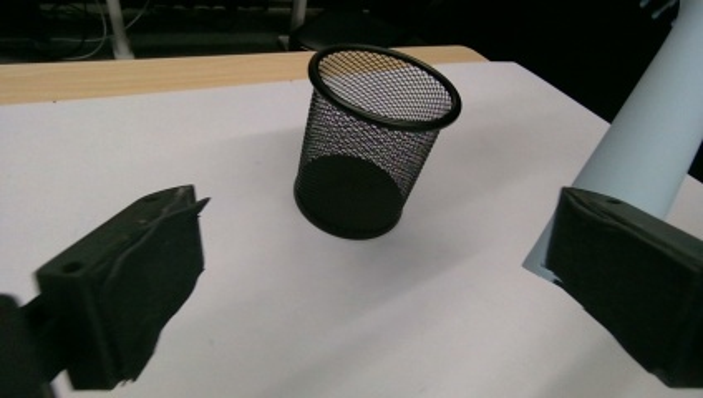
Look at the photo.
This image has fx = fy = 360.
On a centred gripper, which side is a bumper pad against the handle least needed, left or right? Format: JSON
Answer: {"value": "left"}
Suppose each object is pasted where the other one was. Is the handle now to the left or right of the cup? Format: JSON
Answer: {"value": "left"}
